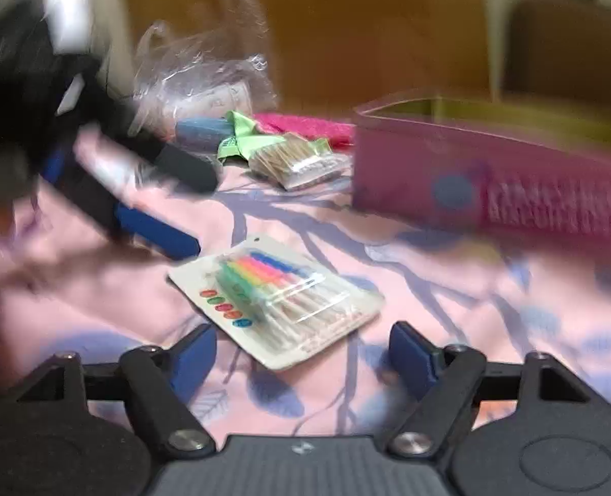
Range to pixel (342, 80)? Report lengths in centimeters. about 54.9 centimeters
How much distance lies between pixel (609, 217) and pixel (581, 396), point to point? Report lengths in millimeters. about 166 millimeters
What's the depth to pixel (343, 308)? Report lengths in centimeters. about 16.4 centimeters
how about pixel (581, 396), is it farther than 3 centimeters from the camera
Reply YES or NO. YES
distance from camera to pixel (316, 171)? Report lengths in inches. about 13.2 inches
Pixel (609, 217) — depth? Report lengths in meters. about 0.173 meters
